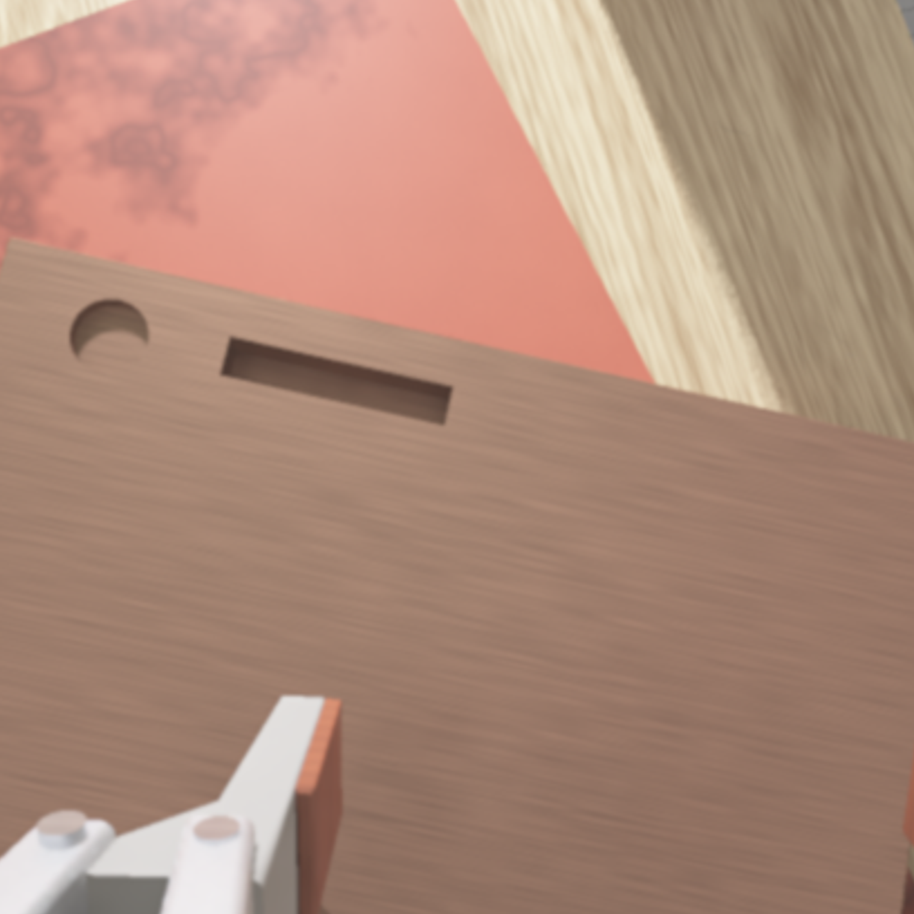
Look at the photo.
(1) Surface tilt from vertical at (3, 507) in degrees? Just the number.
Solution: 90
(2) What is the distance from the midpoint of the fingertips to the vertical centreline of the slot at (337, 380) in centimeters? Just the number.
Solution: 8
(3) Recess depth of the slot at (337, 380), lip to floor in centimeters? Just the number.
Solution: 1
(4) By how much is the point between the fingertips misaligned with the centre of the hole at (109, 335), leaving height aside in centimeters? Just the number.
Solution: 12
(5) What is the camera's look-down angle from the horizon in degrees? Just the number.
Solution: 76
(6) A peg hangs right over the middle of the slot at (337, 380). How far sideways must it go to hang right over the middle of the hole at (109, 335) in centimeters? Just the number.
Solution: 4
